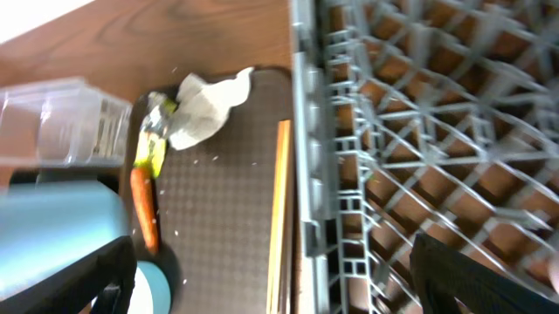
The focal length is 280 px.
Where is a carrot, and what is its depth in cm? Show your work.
Pixel: (141, 177)
Edge pixels: (138, 168), (150, 251)
Span in pixels = √((150 − 138)² + (251 − 168)²) = 84 px
True span ≈ 12.8 cm
Distance from the camera = focal length × true span ÷ span in pixels = 280 × 12.8 ÷ 84 = 42.7 cm
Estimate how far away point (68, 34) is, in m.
0.630
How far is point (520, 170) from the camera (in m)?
0.258
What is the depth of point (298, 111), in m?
0.261
